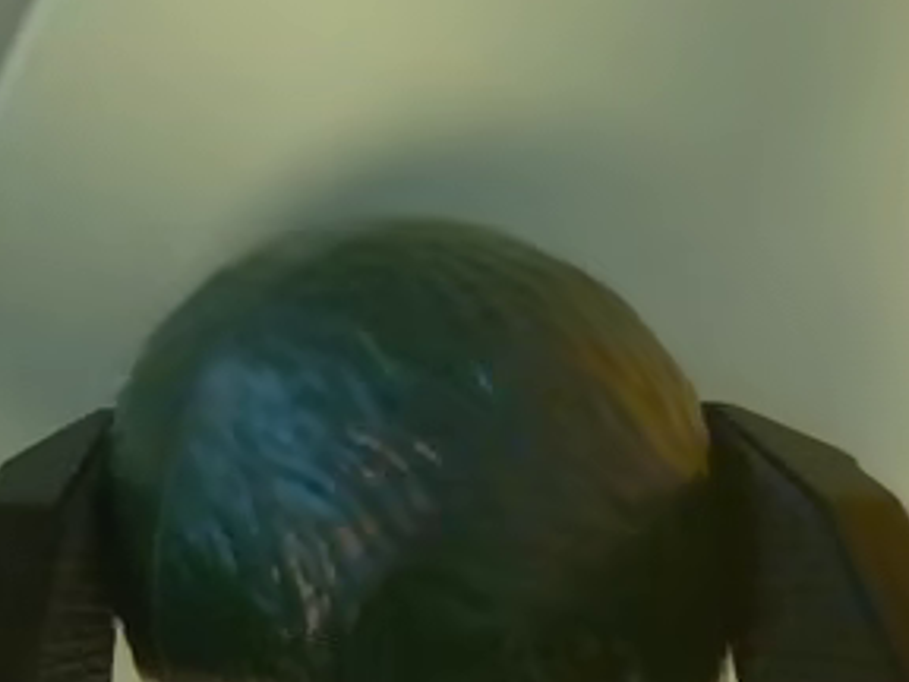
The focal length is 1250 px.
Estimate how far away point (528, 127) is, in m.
0.141
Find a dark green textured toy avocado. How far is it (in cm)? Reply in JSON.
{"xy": [415, 503], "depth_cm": 9.7}
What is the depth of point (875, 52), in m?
0.148
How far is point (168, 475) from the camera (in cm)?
10.5
